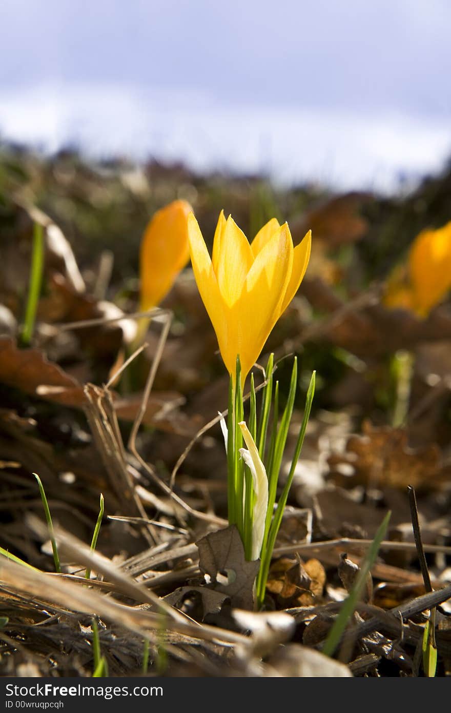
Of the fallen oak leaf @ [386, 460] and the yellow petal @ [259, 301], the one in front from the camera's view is the yellow petal.
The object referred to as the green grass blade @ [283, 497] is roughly 62 millimetres long.
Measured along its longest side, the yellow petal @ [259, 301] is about 39 millimetres.
